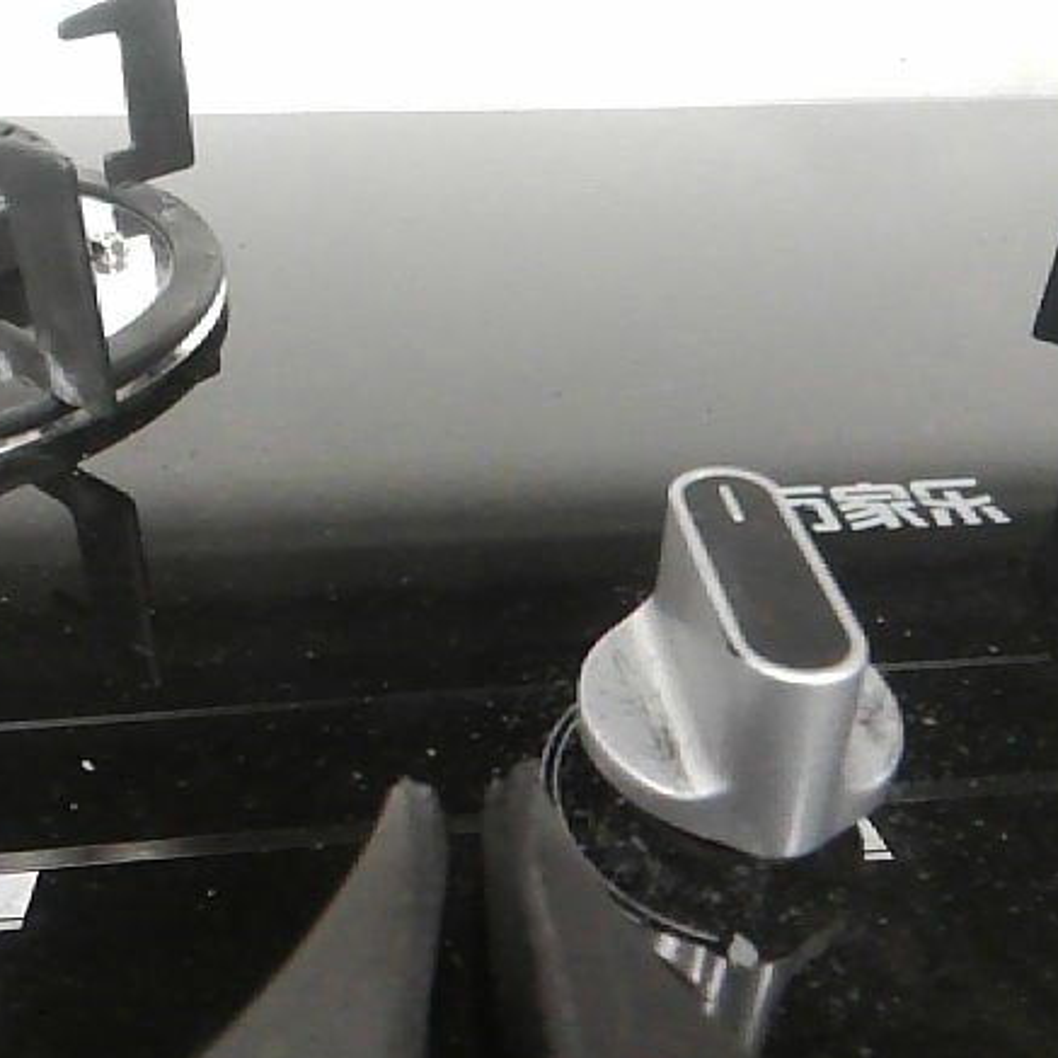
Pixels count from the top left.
Along the camera's viewing axis, the silver control knob is 0.140m out.
The span of the silver control knob from edge to edge is 0.039m.
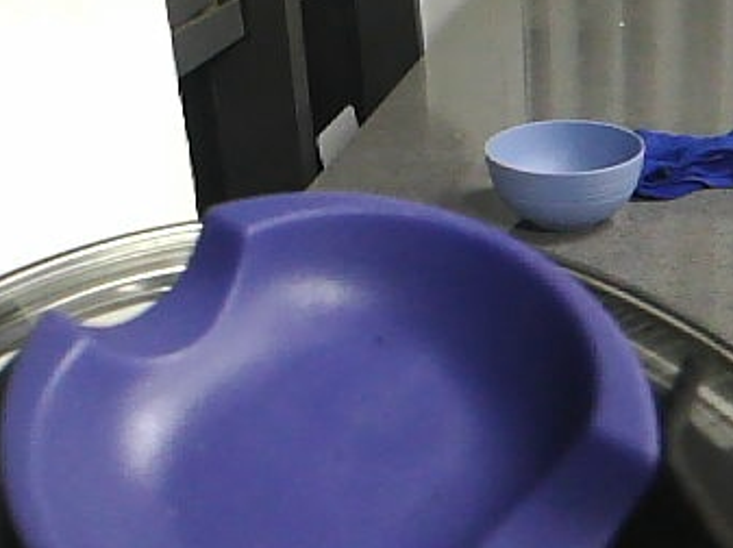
Along the camera's viewing axis, the blue bowl is 1.030m out.
The span of the blue bowl from edge to edge is 0.134m.
